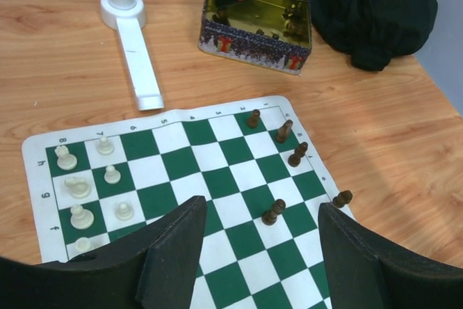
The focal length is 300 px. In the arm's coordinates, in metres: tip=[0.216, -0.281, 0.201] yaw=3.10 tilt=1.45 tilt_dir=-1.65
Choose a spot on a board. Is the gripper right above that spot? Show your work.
Board: at (189, 152)
Where the gripper would land: (207, 284)
Gap right in the image ≈ -0.040 m
Gap up in the image ≈ 0.148 m
Image right, in the arm's axes = (cos(yaw), sin(yaw)) = (cos(3.10), sin(3.10)) = (-0.999, 0.042)
Image up, in the arm's axes = (-sin(yaw), cos(yaw)) = (-0.042, -0.999)
Move = gap right * image right + gap up * image up = -0.040 * (-0.999, 0.042) + 0.148 * (-0.042, -0.999) = (0.034, -0.150) m
Goal = tip + move = (0.216, -0.281) + (0.034, -0.150) = (0.250, -0.431) m
Distance to move = sqrt(0.034^2 + (-0.150)^2) = 0.154 m
Lined up (within 0.02 m)? 0.154 >= 0.02, so no
